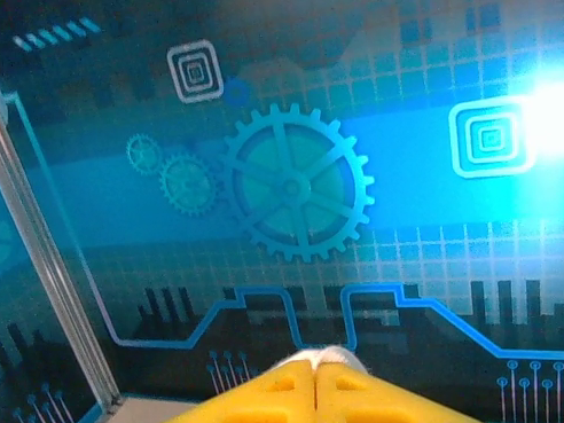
### Work out how far the spot at pixel column 65, row 211 is from the camera's viewpoint. I need it in centimetres.
about 98.6 centimeters

### Work out how far the spot at pixel column 351, row 269 is from the camera's viewpoint. I need it in centimetres.
about 80.3 centimeters

### Work out how far the spot at pixel column 264, row 7 is from the camera's viewpoint. I need it in centimetres.
about 68.4 centimeters

